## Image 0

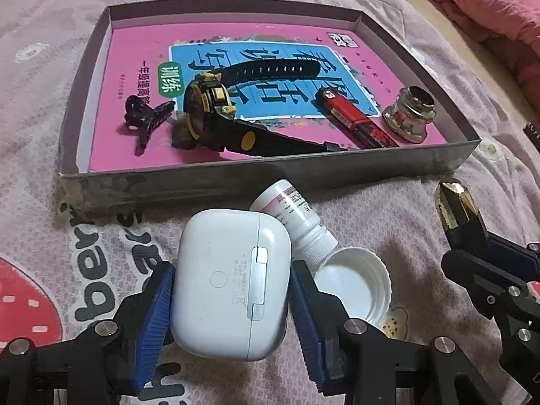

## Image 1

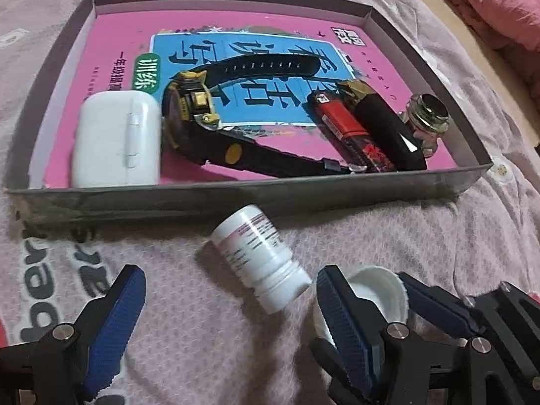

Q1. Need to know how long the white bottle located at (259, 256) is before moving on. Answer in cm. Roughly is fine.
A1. It comes to about 5cm.

